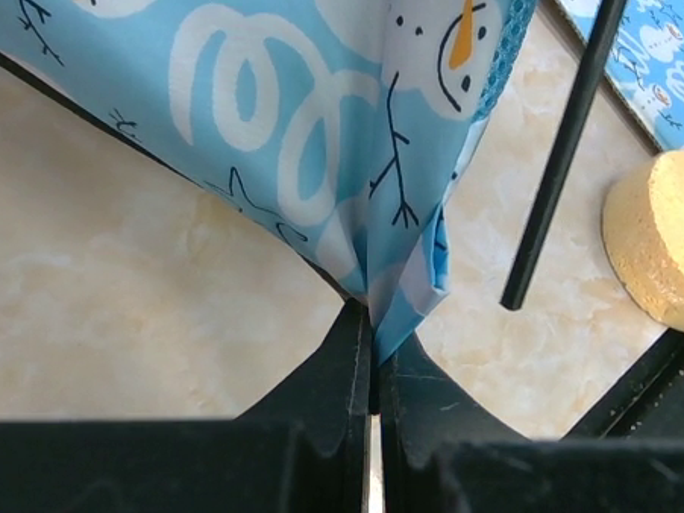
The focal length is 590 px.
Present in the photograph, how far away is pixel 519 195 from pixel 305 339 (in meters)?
0.158

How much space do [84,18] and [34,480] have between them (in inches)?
4.77

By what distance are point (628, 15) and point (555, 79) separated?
0.100 meters

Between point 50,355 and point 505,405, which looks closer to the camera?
point 50,355

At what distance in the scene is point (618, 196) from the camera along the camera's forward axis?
0.346 m

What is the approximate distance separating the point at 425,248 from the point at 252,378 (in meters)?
0.152

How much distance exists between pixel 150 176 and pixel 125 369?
0.083 metres

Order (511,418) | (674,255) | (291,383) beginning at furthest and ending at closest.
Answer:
(674,255), (511,418), (291,383)

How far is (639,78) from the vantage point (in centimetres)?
39.7

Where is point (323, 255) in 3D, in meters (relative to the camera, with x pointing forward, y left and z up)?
(0.128, 0.004, 0.000)

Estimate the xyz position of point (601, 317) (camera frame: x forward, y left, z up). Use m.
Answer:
(0.325, -0.145, -0.034)

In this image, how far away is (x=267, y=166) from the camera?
13.0 cm

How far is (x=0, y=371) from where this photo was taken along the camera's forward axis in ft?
0.696

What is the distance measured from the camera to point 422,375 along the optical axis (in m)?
0.097

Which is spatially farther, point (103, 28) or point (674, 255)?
point (674, 255)

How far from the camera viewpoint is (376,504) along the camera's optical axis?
0.103 metres

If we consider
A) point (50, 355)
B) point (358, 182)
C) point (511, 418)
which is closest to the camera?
point (358, 182)

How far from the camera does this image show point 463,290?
29.7 cm

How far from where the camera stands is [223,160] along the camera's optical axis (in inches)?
5.28

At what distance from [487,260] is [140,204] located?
173 mm

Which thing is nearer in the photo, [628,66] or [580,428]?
[580,428]

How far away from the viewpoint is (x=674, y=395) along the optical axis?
320 mm

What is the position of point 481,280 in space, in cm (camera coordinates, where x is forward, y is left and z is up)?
(30.4, -7.2, -1.2)
